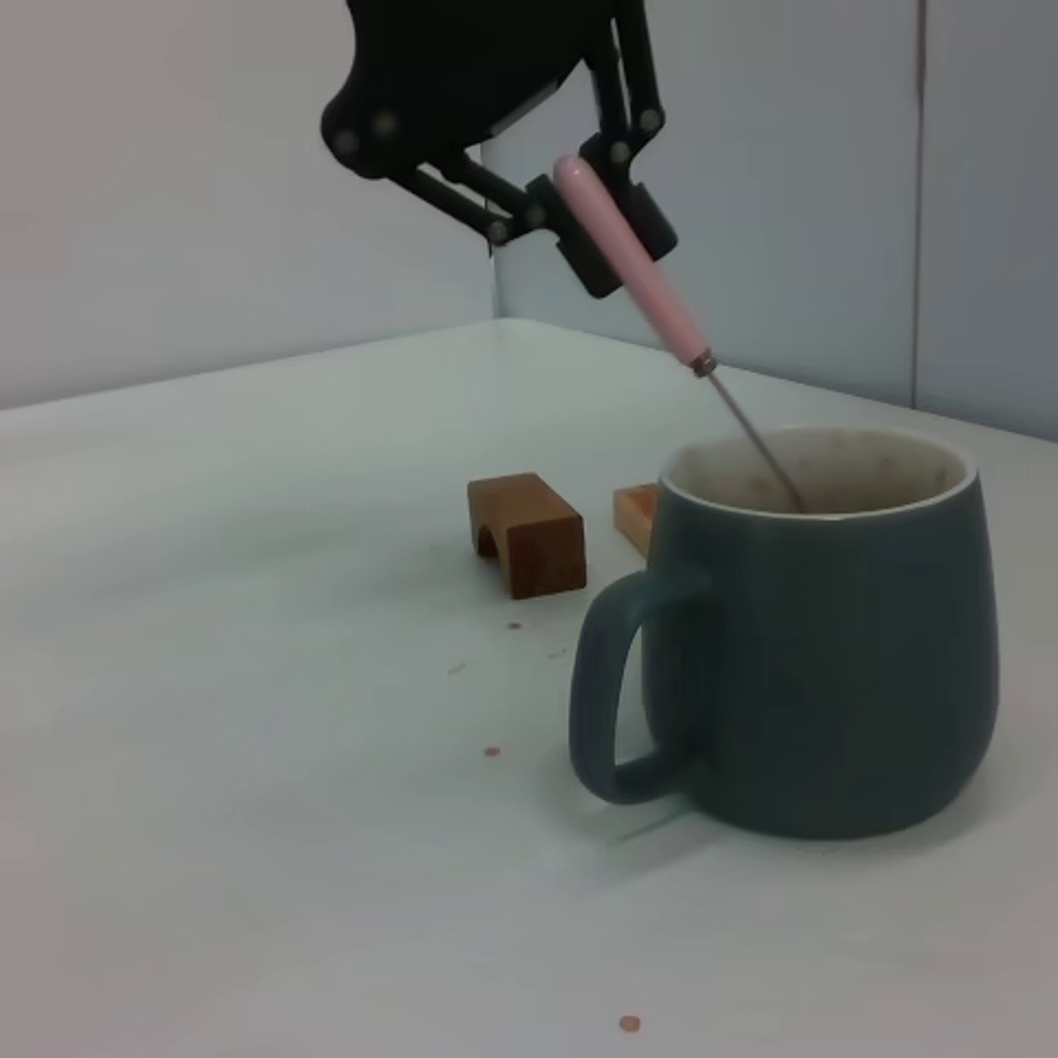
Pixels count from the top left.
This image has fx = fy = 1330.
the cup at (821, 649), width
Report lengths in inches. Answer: 4.1 inches
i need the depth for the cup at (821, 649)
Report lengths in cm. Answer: 32.0 centimetres
